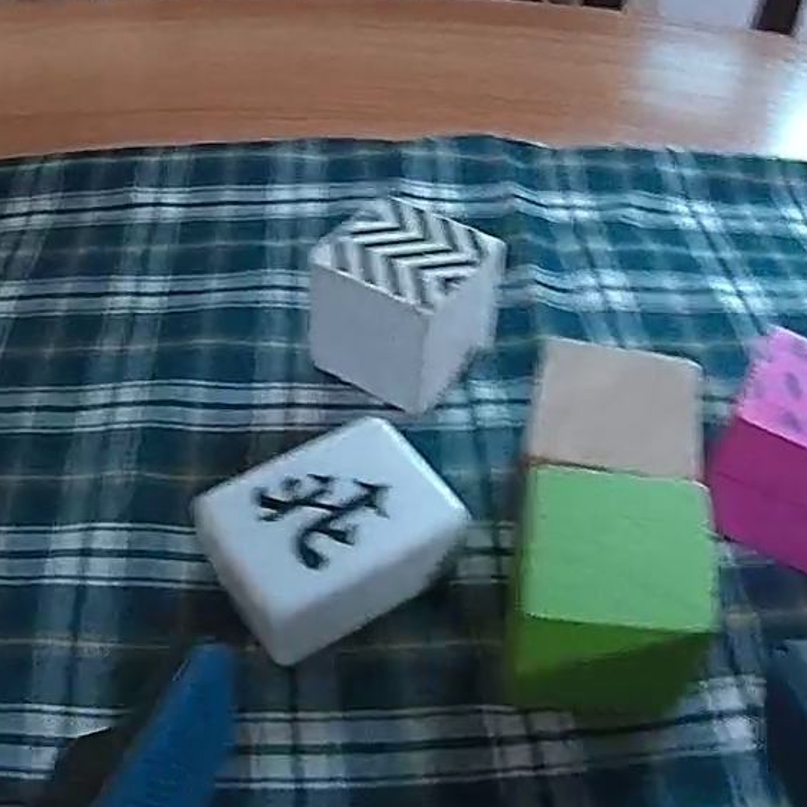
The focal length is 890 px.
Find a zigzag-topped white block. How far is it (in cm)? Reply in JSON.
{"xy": [407, 300], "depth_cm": 17.0}
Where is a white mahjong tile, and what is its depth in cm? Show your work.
Location: (330, 533)
Opposite edges: (226, 592), (436, 474)
Apparent size = √((436 - 226)² + (592 - 474)²) = 241 px
Physical size ≈ 4.1 cm
Distance from the camera = focal length · physical size / apparent size = 890 · 4.1 / 241 = 15.1 cm
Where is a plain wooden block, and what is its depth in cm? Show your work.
Location: (615, 404)
Opposite edges: (532, 400), (700, 419)
Apparent size = √((700 - 532)² + (419 - 400)²) = 169 px
Physical size ≈ 3.0 cm
Distance from the camera = focal length · physical size / apparent size = 890 · 3.0 / 169 = 15.8 cm
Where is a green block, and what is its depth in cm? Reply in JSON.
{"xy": [610, 590], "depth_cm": 12.9}
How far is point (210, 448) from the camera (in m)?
0.175
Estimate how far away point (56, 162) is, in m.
0.236
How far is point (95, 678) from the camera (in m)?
0.137
